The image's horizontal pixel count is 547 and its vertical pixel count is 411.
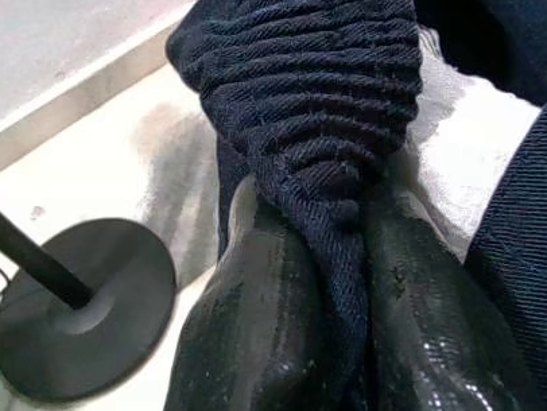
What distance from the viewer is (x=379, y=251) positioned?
0.070 m

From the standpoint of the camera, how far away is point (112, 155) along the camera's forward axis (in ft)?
3.392

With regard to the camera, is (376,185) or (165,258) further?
(165,258)

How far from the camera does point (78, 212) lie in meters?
0.981

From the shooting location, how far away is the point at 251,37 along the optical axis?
0.092m

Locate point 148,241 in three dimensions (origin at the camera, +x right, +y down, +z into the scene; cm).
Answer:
(-20.1, 5.8, 89.8)

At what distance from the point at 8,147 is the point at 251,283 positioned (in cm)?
113.3

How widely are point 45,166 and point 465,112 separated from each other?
1072 mm

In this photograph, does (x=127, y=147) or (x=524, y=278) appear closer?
(x=524, y=278)

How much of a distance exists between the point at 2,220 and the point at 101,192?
28.0 centimetres

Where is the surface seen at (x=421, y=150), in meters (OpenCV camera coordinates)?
(0.025, -0.009, 0.092)

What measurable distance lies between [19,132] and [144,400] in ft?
1.910

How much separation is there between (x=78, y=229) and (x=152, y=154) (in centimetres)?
18.8

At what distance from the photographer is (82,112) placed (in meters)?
1.107

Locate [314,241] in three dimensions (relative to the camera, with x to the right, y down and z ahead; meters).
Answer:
(0.005, 0.005, 0.071)

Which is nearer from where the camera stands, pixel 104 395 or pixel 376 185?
pixel 376 185

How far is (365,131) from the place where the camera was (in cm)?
8.2

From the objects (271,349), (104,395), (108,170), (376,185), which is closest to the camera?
(271,349)

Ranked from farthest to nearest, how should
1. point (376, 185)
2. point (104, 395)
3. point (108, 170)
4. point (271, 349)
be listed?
point (108, 170) → point (104, 395) → point (376, 185) → point (271, 349)

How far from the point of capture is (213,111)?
9.3 centimetres

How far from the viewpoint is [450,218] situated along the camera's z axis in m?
0.090

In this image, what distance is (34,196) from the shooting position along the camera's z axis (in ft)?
3.360

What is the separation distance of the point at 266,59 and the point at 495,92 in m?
0.047
